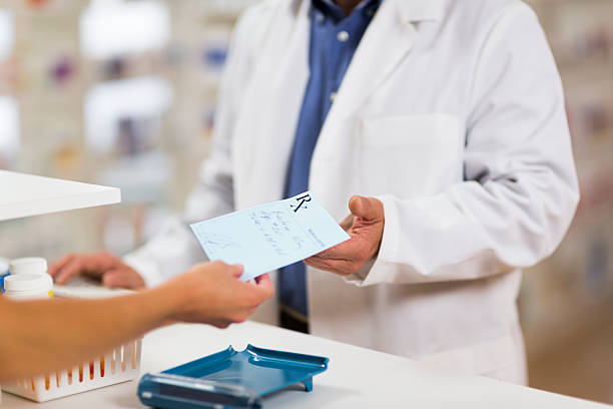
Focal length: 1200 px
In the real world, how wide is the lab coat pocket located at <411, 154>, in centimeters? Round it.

approx. 12 cm

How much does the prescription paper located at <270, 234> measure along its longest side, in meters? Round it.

approx. 0.13 m

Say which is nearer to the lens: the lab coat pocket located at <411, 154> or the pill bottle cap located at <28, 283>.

the pill bottle cap

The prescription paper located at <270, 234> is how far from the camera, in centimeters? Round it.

approx. 109 cm

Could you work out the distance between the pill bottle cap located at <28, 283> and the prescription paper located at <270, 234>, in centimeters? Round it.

approx. 24 cm

